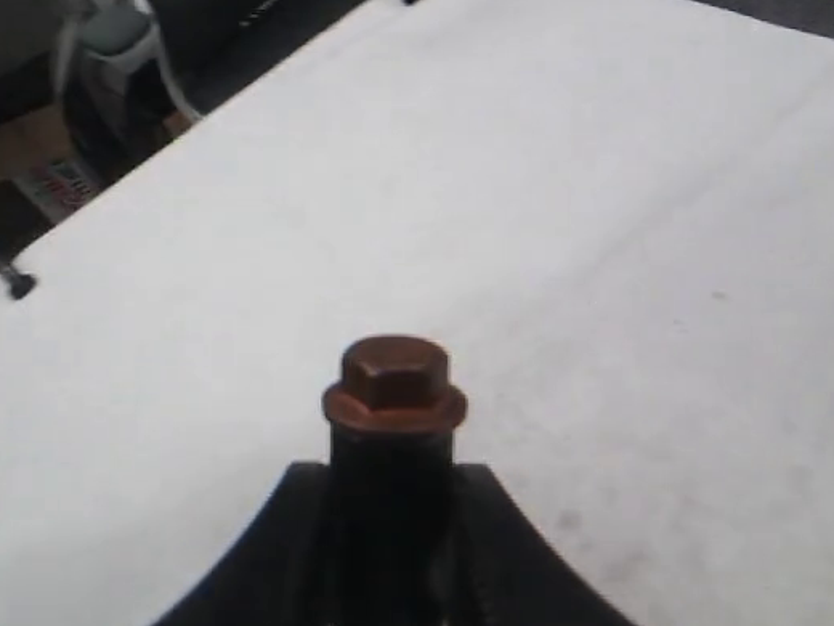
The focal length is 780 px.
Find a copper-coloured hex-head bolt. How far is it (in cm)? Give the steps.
Position in the image: (393, 389)
Edges: (332, 385), (451, 385)
Apparent size = 451 - 332 = 119 px
Actual size ≈ 1.7 cm
Distance from the camera = focal length * actual size / apparent size = 780 * 1.7 / 119 = 11.1 cm
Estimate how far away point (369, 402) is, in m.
0.105
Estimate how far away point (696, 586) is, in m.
0.306
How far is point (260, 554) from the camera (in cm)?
8.9
